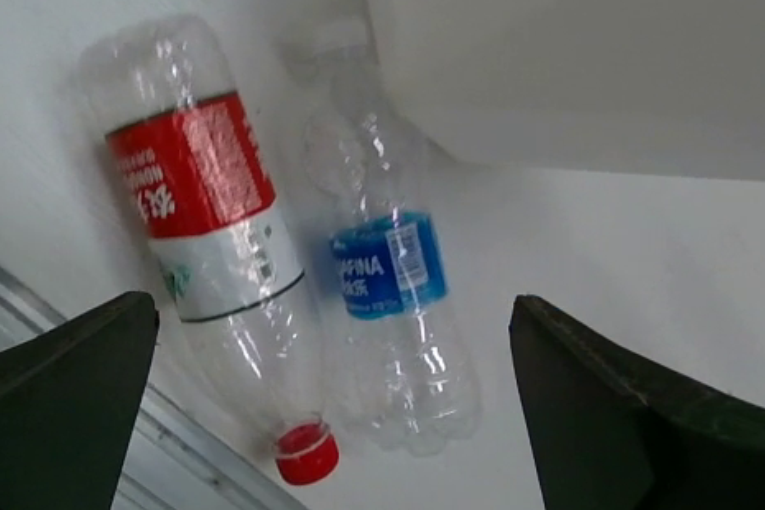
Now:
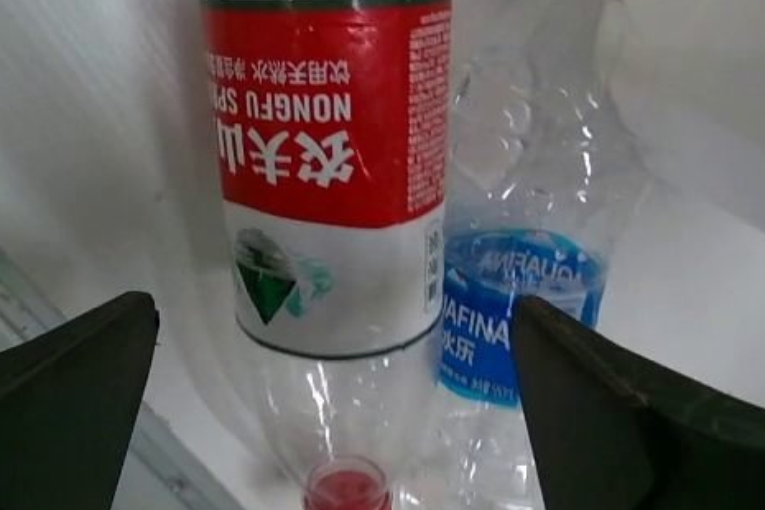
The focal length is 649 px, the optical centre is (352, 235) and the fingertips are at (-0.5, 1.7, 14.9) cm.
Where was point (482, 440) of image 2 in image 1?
[395, 343]
